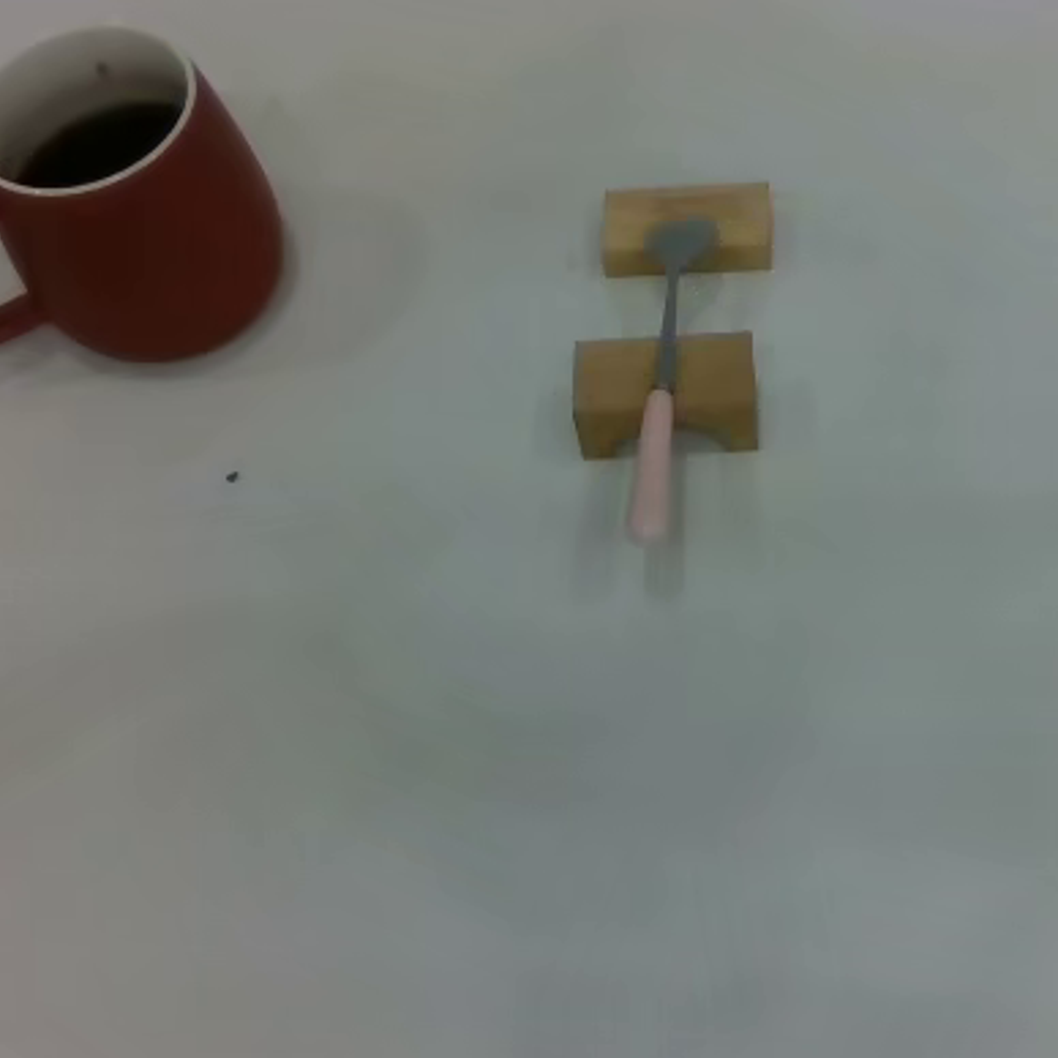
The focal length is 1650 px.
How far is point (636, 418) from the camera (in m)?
0.56
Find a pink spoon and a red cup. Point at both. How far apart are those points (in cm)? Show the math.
Pink spoon: pixel (658, 424), depth ~ 54.8 cm
Red cup: pixel (115, 203), depth ~ 54.0 cm
Gap in the image plane ~ 18.8 cm
Depth gap = 54.8 - 54.0 = 0.8 cm
Straight-line distance = sqrt(gap in the image plane**2 + depth gap**2) = sqrt(18.8**2 + 0.8**2) = 18.8 cm
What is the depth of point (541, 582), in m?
0.55
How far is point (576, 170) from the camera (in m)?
0.64
